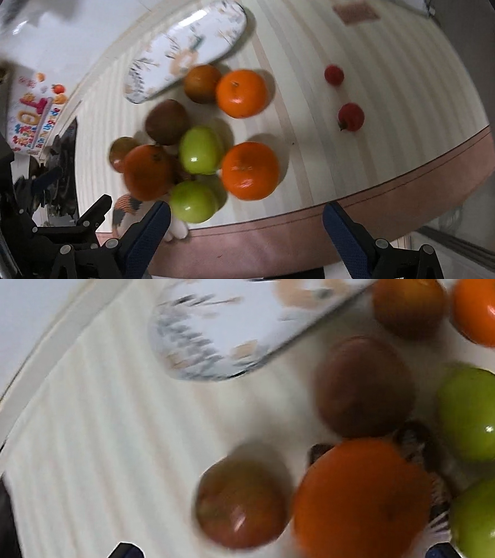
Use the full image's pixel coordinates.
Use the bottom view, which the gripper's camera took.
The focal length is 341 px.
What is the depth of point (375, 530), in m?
0.169
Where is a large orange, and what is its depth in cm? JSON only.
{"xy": [361, 510], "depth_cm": 17.1}
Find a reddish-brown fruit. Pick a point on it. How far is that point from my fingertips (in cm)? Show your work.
Where the fingertips would meet: pixel (281, 534), depth ≈ 13.1 cm
Reddish-brown fruit: pixel (240, 504), depth ≈ 22.2 cm
Ahead = object depth - fingertip depth = 22.2 - 13.1 = 9.1 cm
Right of the fingertips ≈ -2.7 cm
Down from the fingertips ≈ 0.4 cm
Total distance = √(ahead² + right² + down²) = √(9.1² + (-2.7)² + 0.4²) = 9.5 cm
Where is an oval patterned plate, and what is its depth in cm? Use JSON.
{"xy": [224, 329], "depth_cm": 30.3}
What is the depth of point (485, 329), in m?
0.192
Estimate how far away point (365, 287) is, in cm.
25.3
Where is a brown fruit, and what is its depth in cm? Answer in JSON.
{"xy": [364, 386], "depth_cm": 19.9}
